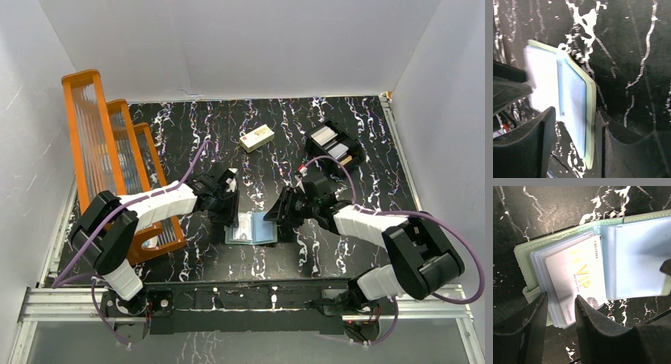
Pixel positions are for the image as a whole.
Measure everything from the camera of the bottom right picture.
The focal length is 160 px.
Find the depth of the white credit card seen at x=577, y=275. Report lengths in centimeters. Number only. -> 15.4
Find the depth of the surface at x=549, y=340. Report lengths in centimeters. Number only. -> 20.5
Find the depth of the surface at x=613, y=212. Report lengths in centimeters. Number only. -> 15.4
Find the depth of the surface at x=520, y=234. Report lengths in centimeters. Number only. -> 12.5
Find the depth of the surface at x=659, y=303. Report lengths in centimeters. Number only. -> 28.0
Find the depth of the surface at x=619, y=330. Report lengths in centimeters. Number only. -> 6.8
